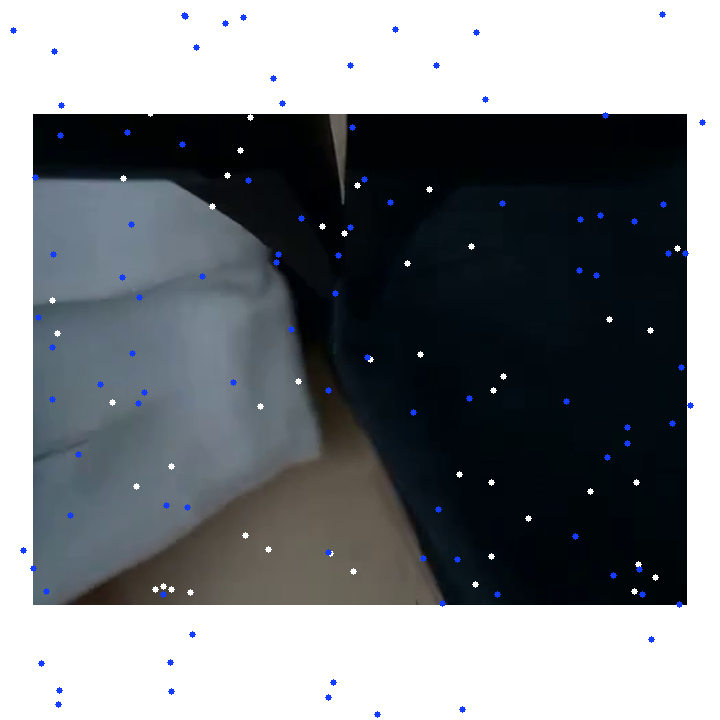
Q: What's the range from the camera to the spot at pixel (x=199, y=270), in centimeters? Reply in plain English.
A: I'd estimate 15 cm.
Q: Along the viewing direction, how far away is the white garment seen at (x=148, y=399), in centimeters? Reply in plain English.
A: About 15 cm from the camera.
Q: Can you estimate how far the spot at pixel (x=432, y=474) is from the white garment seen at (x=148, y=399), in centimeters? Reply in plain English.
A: Around 10 cm, point to point.
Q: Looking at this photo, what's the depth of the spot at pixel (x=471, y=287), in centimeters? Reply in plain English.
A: The camera is 15 cm from the spot at pixel (x=471, y=287).
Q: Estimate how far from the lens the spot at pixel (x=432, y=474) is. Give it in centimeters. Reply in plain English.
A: 14 cm.
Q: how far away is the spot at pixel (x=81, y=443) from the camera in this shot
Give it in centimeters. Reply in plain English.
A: About 15 cm from the camera.
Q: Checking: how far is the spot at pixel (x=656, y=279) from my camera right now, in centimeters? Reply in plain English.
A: It's 14 cm away.
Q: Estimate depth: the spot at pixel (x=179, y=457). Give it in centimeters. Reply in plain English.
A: It's 15 cm away.
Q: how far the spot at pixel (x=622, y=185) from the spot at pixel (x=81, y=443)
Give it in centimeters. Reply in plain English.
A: That's roughly 20 cm.
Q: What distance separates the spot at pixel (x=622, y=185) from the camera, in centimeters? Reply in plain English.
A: Roughly 14 cm from the viewpoint.
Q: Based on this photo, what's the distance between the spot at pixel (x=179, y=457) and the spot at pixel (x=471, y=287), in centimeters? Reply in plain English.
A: Somewhere around 11 cm.
